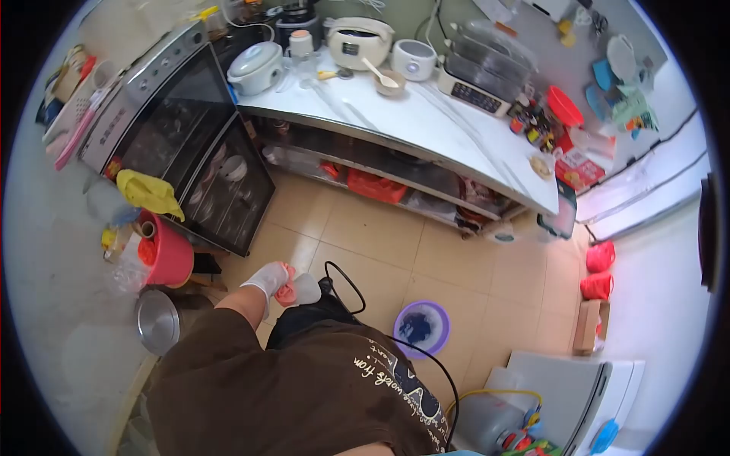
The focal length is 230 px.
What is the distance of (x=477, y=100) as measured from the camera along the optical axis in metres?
0.80

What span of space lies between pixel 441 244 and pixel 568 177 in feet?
3.03

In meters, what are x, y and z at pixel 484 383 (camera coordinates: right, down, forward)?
(0.826, 1.014, 1.160)

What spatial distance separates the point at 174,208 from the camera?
554 millimetres

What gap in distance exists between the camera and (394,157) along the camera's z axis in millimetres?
1078

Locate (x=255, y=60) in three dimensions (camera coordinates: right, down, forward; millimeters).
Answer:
(-424, -691, 677)

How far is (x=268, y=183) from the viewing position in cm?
137.6

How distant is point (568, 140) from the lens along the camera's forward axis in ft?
2.26

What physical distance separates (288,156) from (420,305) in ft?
3.92

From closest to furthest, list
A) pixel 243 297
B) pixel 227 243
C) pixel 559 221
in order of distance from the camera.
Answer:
pixel 243 297, pixel 559 221, pixel 227 243

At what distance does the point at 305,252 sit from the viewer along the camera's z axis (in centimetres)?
143.2

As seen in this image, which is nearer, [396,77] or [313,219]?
[396,77]

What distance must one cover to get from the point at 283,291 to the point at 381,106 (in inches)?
28.95

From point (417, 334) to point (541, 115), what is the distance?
1372 mm

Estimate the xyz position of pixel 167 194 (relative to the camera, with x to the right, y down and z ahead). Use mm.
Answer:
(-577, -113, 512)

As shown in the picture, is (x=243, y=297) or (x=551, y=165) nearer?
(x=243, y=297)

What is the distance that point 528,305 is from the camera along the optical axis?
1367 mm

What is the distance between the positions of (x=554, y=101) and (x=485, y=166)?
1.727 ft

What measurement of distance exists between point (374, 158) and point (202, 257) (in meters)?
1.10

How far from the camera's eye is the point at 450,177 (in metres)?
1.10

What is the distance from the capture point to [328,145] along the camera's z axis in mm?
1109

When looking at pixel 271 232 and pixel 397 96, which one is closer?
pixel 397 96

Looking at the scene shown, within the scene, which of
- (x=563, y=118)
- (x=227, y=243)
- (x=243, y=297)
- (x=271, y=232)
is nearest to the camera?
(x=243, y=297)
